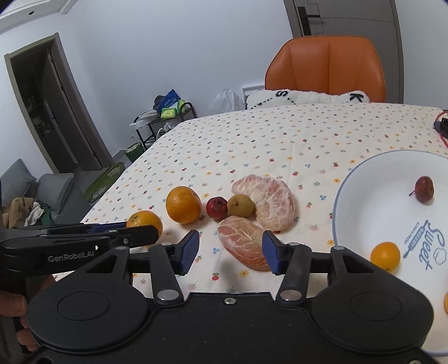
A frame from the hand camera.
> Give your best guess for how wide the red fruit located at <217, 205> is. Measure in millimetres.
22
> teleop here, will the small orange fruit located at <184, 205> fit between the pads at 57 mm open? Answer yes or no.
yes
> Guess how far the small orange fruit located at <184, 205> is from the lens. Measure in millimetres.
214
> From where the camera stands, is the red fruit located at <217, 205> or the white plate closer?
white plate
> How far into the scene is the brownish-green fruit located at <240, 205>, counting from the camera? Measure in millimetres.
207
